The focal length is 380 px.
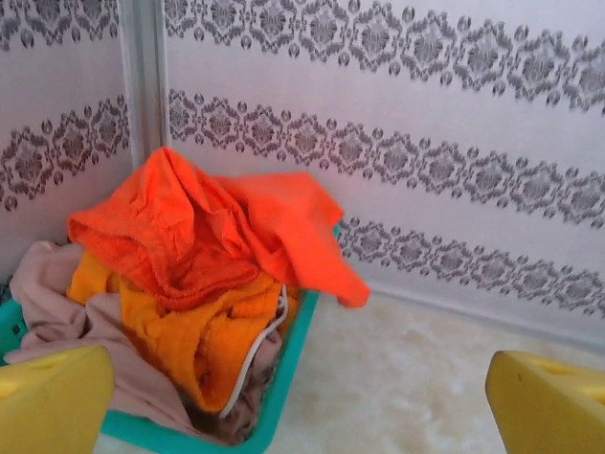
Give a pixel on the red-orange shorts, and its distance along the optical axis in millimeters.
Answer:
[189,227], 395 millimeters

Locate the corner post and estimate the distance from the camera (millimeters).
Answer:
(141, 75), 470 millimeters

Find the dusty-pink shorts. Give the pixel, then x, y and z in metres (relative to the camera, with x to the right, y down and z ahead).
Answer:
(55,303), at (-0.225, 0.069, 0.335)

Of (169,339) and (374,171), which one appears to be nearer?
(169,339)

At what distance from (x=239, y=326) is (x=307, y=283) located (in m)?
0.076

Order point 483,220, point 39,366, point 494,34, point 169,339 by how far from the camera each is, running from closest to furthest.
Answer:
point 39,366, point 169,339, point 494,34, point 483,220

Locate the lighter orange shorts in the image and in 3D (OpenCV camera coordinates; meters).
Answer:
[203,332], at (-0.085, 0.091, 0.322)

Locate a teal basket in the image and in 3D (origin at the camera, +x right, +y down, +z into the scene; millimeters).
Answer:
[283,390], at (-15, 132, 303)

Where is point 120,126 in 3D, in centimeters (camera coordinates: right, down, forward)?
(-23.2, -12.7, 47.4)

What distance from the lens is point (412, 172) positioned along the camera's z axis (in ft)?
1.626

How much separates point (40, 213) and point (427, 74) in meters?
0.445

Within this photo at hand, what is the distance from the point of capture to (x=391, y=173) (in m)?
0.502

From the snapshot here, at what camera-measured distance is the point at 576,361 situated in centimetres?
51.4

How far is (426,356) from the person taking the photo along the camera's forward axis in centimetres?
48.4

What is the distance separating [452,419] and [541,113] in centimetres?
35.9

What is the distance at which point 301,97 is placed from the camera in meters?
0.474

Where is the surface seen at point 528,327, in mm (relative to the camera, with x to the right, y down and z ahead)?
(341, 151, 565)

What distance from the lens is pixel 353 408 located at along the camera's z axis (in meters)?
0.409

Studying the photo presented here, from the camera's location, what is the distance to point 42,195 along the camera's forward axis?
37.4cm

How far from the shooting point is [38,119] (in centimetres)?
35.0

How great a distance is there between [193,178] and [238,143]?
0.402 ft

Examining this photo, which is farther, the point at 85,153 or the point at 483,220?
the point at 483,220
